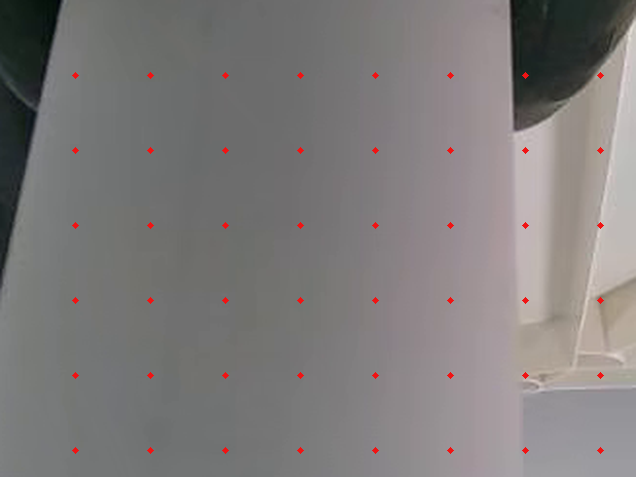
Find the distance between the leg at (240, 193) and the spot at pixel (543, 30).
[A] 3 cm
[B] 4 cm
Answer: [A] 3 cm
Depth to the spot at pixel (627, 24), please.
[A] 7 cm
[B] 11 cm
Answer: [A] 7 cm
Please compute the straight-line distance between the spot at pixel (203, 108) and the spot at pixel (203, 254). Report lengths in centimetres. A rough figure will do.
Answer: 1 cm
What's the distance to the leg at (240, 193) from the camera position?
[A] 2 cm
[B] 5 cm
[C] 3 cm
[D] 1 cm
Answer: [B] 5 cm
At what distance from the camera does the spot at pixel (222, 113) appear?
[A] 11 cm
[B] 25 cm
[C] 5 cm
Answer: [C] 5 cm
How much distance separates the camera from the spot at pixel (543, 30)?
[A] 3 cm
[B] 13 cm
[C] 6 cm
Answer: [C] 6 cm
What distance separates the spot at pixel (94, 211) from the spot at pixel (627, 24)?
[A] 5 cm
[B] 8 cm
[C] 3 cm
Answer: [A] 5 cm
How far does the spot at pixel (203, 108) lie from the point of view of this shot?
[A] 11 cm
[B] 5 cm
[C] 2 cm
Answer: [B] 5 cm
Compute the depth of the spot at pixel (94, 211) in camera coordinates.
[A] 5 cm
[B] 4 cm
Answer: [A] 5 cm
